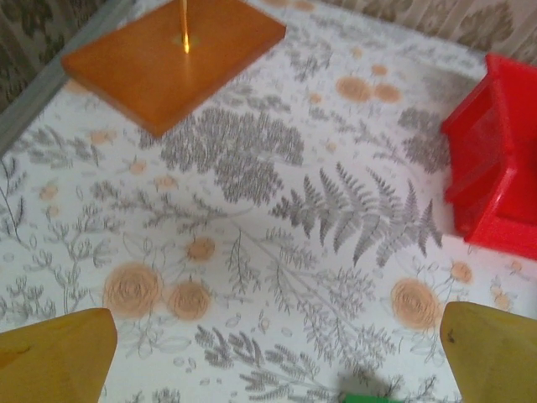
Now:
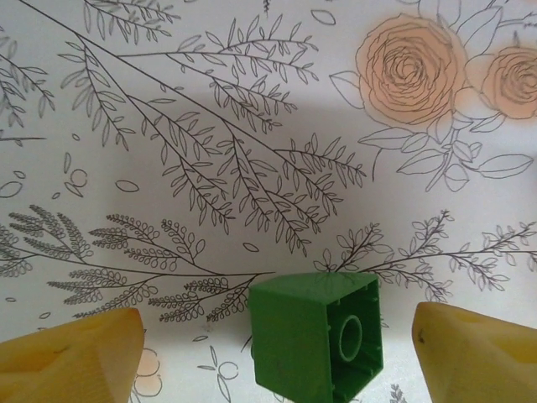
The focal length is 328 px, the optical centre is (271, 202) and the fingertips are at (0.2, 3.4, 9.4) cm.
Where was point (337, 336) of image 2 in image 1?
out of view
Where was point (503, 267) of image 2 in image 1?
out of view
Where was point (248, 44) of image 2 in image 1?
[346, 278]
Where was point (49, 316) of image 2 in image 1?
[236, 395]
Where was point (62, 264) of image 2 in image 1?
[248, 366]
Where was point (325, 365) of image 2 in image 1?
out of view
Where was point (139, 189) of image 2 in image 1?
[292, 335]
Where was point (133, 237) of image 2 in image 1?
[285, 358]
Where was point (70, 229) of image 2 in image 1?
[256, 348]
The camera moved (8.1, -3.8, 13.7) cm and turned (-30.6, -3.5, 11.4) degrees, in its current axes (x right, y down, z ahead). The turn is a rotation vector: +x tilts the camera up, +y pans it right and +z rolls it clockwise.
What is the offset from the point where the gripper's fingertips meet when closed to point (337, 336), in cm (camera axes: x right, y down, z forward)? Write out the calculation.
In image 1: out of view, so can't triangulate
Depth by eye ≈ 9.1 cm
Right of the camera = (x − centre x) × depth / focal length = (337 − 271) × 9.1 / 328 = 1.8 cm
Down from the camera = (y − centre y) × depth / focal length = (336 − 202) × 9.1 / 328 = 3.7 cm
Offset = (right, down, depth) − fingertips = (1.8, 3.7, 9.1) − (0.2, 3.4, 9.4) = (1.6, 0.3, -0.3) cm
Between the fingers? yes
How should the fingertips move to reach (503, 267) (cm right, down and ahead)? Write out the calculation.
In image 1: out of view, so can't triangulate
Depth by eye ≈ 11.8 cm
Right of the camera ≈ 8.5 cm
Down from the camera ≈ 2.4 cm
Offset = (right, down, depth) − fingertips = (8.5, 2.4, 11.8) − (0.2, 3.4, 9.4) = (8.3, -1.0, 2.4) cm
Between the fingers? no
